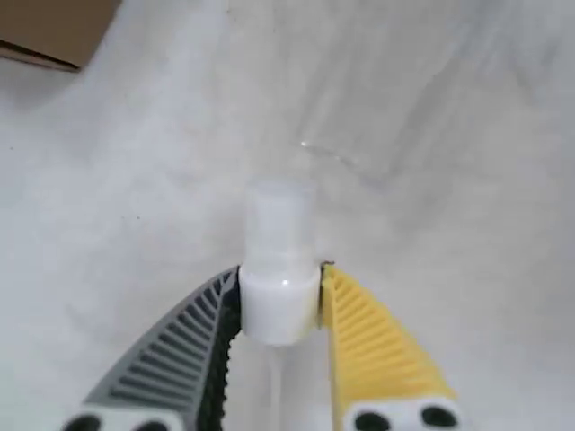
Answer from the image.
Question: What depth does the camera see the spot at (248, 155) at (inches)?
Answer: 6

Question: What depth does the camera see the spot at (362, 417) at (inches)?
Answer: 3

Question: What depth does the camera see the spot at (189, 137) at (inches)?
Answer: 6

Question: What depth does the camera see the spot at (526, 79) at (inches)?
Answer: 5

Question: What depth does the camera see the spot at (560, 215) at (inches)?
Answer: 5

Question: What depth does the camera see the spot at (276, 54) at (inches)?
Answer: 6

